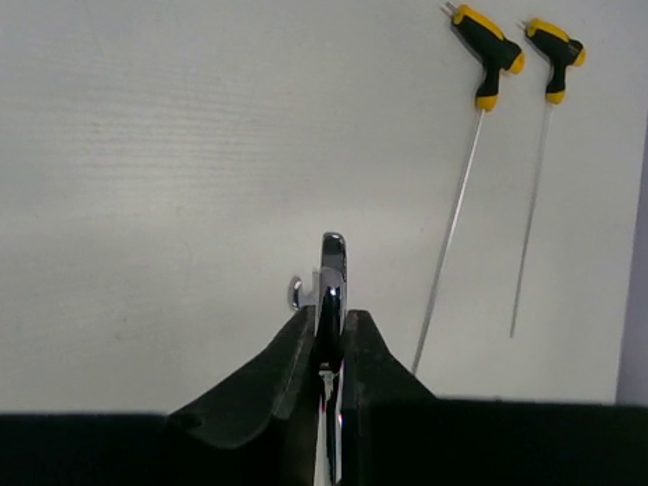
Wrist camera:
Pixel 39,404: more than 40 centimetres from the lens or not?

No

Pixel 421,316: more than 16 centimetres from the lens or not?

Yes

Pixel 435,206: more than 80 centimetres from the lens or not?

No

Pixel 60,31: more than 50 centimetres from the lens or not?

No

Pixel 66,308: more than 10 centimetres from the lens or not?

Yes

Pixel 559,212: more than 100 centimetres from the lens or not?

No

